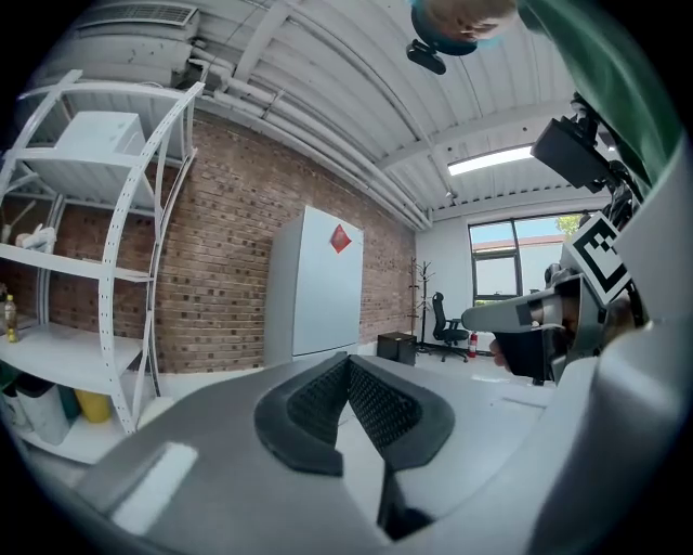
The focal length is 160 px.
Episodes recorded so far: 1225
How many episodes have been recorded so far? 1225 episodes
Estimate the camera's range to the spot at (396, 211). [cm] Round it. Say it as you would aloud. two hundred seventy-one centimetres
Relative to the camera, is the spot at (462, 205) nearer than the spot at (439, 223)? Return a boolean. true
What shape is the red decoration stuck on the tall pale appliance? A diamond
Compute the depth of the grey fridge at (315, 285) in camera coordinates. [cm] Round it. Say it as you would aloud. ninety centimetres
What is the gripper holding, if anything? Nothing
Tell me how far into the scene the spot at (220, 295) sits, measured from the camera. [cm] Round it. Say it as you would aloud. one hundred four centimetres
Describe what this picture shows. A fisheye view past a gripper's dark textured jaws shows a room with a brick wall, a tall pale fridge, white metal shelves, an office chair and a window.
